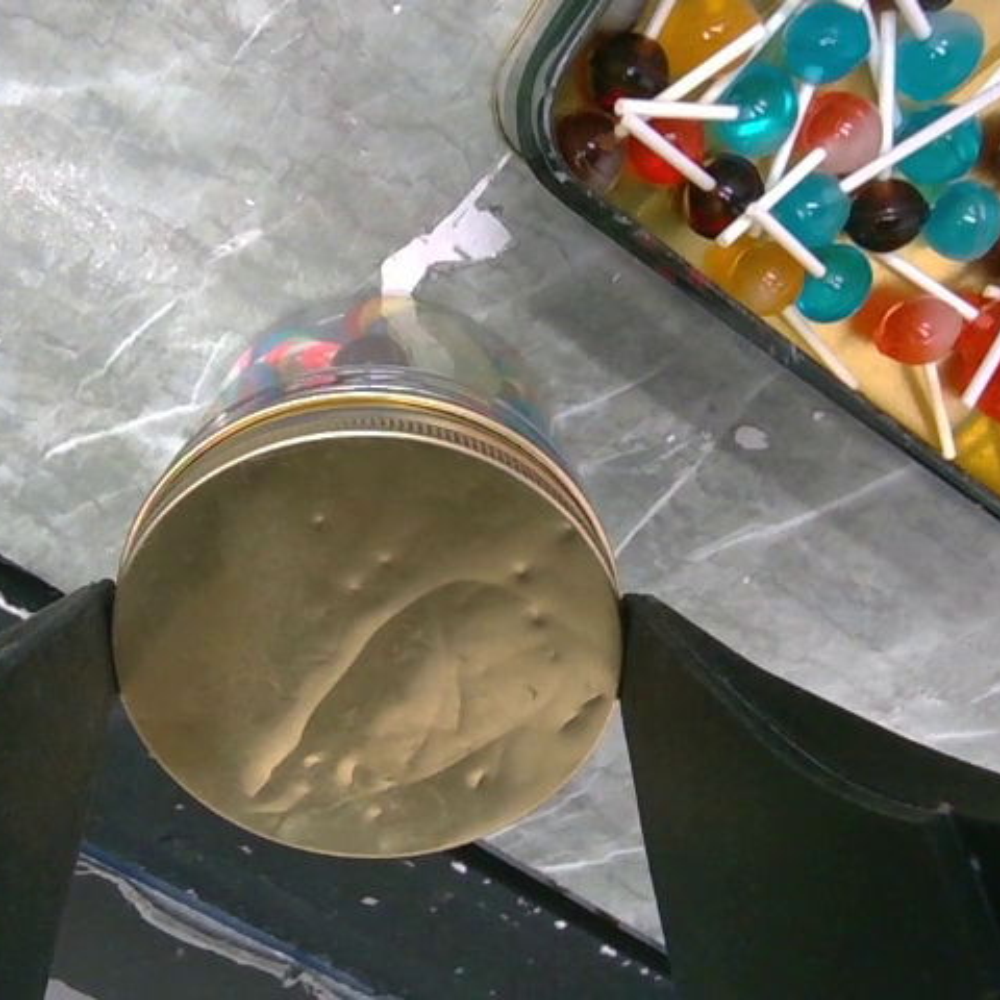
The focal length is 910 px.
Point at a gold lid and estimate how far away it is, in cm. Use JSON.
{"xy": [365, 626], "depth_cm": 14.0}
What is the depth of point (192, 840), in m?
0.260
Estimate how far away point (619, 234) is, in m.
0.138
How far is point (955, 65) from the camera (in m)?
0.158
